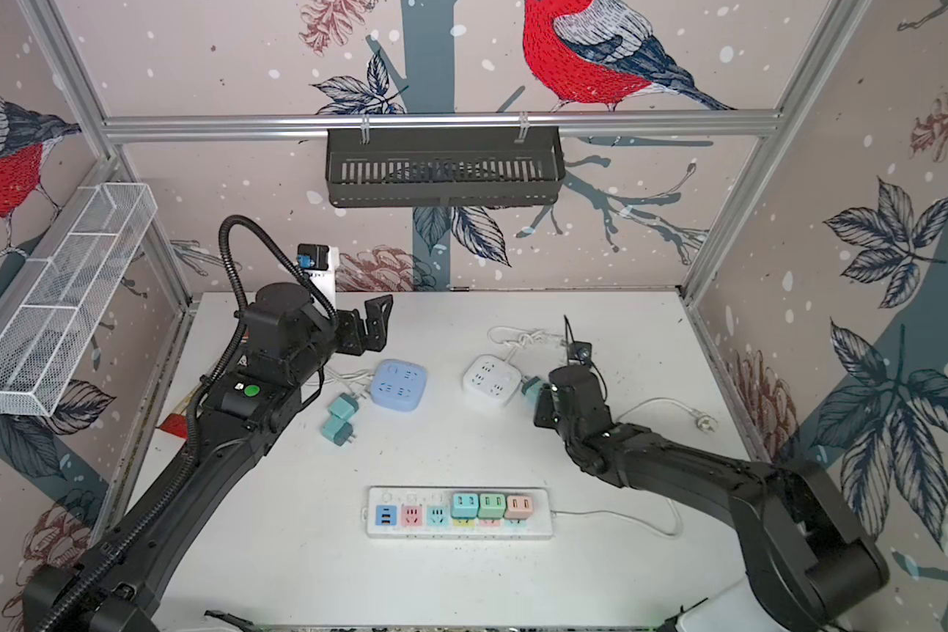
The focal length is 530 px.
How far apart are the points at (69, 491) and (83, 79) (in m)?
0.679
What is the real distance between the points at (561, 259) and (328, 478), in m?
0.705
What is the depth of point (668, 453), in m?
0.602
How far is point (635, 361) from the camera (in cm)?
111.0
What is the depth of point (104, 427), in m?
0.978
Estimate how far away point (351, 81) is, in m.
0.919
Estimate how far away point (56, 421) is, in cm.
86.2
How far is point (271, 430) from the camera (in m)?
0.557
